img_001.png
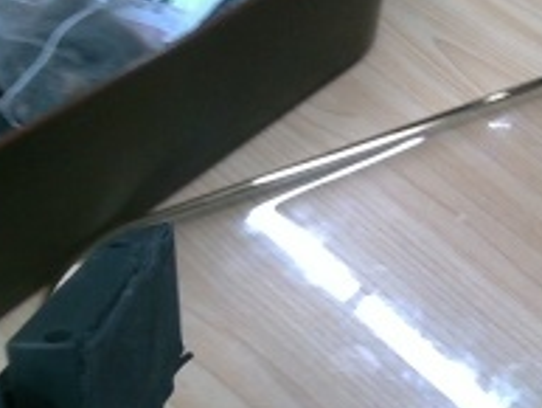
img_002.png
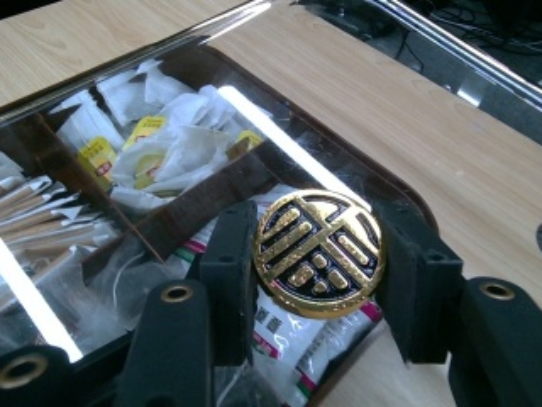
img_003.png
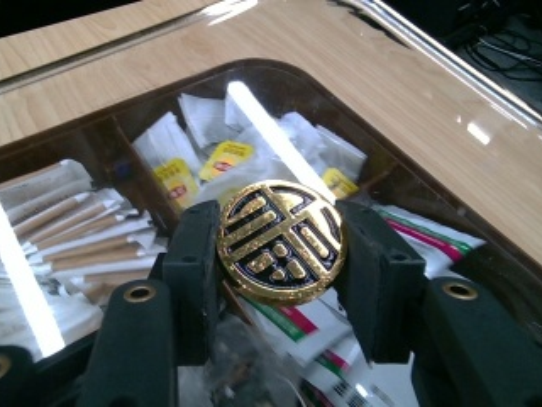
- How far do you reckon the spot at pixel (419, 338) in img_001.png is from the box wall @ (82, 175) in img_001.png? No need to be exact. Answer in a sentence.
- Measured in 3D, the distance from the spot at pixel (419, 338) in img_001.png to the box wall @ (82, 175) in img_001.png is 11 cm.
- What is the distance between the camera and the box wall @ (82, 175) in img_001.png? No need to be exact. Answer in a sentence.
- Measured from the camera, the box wall @ (82, 175) in img_001.png is 18 cm away.
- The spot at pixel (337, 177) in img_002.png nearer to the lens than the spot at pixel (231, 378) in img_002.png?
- Nope
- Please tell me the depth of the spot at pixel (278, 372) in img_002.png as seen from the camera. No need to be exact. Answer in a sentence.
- The range from the camera to the spot at pixel (278, 372) in img_002.png is 17 cm.
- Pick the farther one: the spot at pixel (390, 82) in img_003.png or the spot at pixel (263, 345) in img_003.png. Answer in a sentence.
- Between the spot at pixel (390, 82) in img_003.png and the spot at pixel (263, 345) in img_003.png, the object deeper in the scene is the spot at pixel (390, 82) in img_003.png.
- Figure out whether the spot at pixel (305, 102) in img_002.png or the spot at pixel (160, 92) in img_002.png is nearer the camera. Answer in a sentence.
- Comparing the spot at pixel (160, 92) in img_002.png with the spot at pixel (305, 102) in img_002.png, the nearer to the camera is the spot at pixel (160, 92) in img_002.png.
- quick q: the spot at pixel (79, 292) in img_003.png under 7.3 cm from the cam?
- Nope
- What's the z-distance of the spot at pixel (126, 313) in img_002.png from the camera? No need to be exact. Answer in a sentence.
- The depth of the spot at pixel (126, 313) in img_002.png is 17 cm.
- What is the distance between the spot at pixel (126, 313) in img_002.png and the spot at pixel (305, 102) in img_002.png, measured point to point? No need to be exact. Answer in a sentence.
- A string stretched from the spot at pixel (126, 313) in img_002.png to the spot at pixel (305, 102) in img_002.png would measure 24 cm.
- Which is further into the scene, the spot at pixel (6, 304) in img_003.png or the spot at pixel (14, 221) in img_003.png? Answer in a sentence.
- Of the spot at pixel (6, 304) in img_003.png and the spot at pixel (14, 221) in img_003.png, the more distant from the viewpoint is the spot at pixel (14, 221) in img_003.png.
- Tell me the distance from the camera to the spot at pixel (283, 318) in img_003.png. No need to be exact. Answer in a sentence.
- The estimated depth of the spot at pixel (283, 318) in img_003.png from the camera is 18 cm.
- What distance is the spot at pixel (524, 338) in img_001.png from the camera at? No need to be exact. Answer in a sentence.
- From where the picture was taken, the spot at pixel (524, 338) in img_001.png is about 19 cm away.
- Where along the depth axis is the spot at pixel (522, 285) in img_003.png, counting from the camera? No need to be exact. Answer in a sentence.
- The distance from the camera to the spot at pixel (522, 285) in img_003.png is 19 cm.
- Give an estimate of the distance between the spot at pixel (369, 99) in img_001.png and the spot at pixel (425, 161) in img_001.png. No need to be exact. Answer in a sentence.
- The distance of the spot at pixel (369, 99) in img_001.png from the spot at pixel (425, 161) in img_001.png is about 4 cm.
